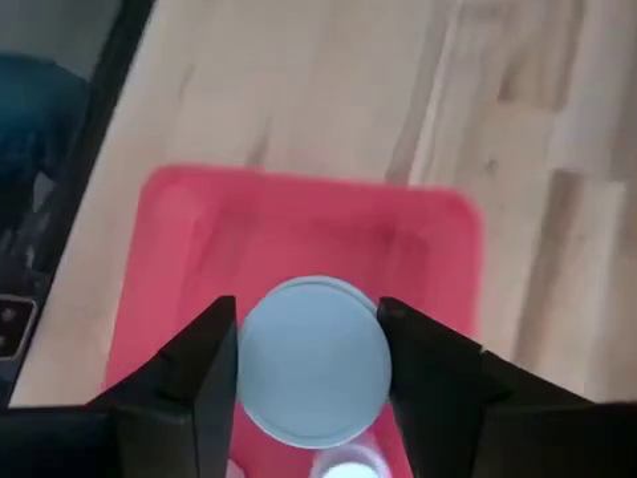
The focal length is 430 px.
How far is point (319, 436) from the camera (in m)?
0.089
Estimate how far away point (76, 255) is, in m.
0.315
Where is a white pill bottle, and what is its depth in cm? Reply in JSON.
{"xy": [315, 359], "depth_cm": 9.0}
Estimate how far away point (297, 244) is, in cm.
29.4
